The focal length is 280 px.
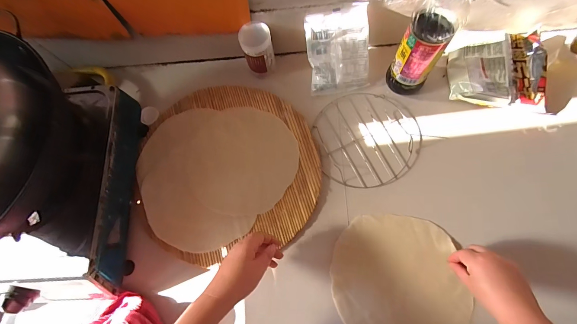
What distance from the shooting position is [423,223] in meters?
0.486

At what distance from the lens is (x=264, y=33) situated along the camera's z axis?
19.69 inches

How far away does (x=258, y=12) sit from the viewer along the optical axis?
19.36 inches

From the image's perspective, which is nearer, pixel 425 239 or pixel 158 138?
pixel 425 239

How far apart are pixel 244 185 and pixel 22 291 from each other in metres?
0.391

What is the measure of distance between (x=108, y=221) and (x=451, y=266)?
1.852 feet

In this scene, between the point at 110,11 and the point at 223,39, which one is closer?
the point at 110,11

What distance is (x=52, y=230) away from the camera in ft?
1.479

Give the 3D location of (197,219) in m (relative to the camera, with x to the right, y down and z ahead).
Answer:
(-0.165, 0.105, 0.507)

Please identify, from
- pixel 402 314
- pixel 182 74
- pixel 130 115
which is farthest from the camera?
pixel 182 74

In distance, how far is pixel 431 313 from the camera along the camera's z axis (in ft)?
1.443

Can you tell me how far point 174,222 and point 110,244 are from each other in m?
0.103

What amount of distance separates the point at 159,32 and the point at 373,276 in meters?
0.589

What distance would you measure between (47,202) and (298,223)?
1.399 feet

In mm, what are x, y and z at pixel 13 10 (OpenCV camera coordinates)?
(-432, -239, 439)

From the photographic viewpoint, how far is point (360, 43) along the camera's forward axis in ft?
1.701

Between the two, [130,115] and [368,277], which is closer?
[368,277]

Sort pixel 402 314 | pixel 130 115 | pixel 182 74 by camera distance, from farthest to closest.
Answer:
1. pixel 182 74
2. pixel 130 115
3. pixel 402 314

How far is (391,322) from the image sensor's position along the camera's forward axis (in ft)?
1.469

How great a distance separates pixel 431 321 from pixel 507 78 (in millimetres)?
441

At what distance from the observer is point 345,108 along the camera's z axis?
55.3 centimetres

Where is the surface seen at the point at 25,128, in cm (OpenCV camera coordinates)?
(-32.5, -4.1, 34.5)

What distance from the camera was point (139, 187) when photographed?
538 mm
